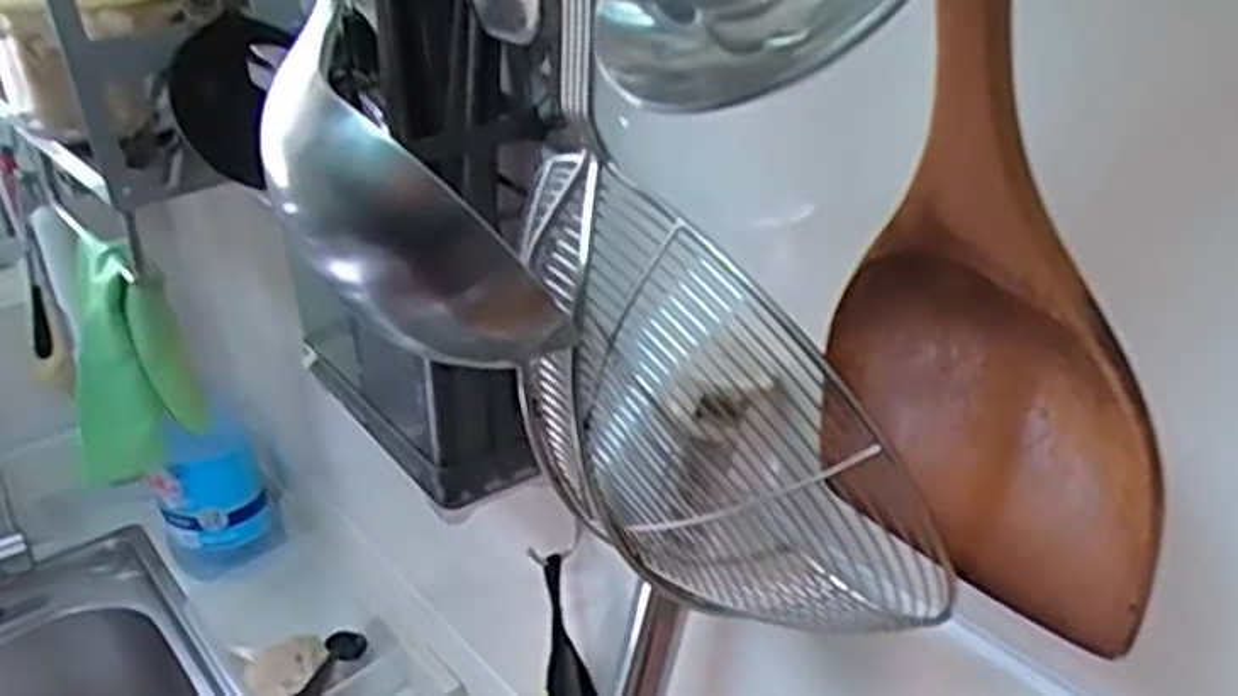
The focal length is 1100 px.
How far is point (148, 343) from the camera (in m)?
0.74
